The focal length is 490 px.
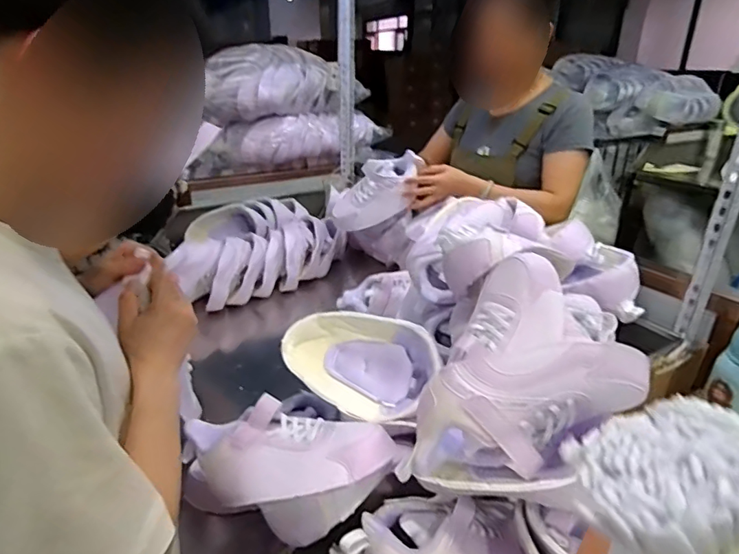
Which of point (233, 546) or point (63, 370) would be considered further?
point (233, 546)

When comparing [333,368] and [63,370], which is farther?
[333,368]

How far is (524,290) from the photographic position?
0.635 metres

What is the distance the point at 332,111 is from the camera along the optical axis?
1.786 meters

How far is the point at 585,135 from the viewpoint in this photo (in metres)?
1.152

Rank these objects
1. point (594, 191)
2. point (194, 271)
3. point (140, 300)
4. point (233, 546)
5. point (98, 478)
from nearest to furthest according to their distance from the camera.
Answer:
point (98, 478) → point (140, 300) → point (233, 546) → point (194, 271) → point (594, 191)

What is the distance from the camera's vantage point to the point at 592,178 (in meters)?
2.605

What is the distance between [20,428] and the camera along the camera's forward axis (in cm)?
28.4

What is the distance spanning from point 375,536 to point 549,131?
99.9 centimetres

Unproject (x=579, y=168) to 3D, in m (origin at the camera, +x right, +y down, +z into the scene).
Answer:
(0.472, -0.246, 1.134)

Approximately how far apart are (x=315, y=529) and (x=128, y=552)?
0.705 feet

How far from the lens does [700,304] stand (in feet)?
2.571

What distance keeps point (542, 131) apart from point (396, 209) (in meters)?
0.389

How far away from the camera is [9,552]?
11.87 inches

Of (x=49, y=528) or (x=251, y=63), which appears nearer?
(x=49, y=528)

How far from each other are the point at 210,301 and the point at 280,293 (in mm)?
191

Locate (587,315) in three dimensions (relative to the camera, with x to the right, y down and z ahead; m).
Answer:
(0.309, 0.055, 0.718)

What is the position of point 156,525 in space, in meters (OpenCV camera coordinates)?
(-0.161, 0.188, 0.358)

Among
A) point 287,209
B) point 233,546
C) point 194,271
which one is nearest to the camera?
point 233,546

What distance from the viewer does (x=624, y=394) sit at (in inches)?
19.43

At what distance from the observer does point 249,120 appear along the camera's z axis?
1.642 meters

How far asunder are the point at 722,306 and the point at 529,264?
1.302 ft

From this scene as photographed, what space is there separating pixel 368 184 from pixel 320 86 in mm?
730
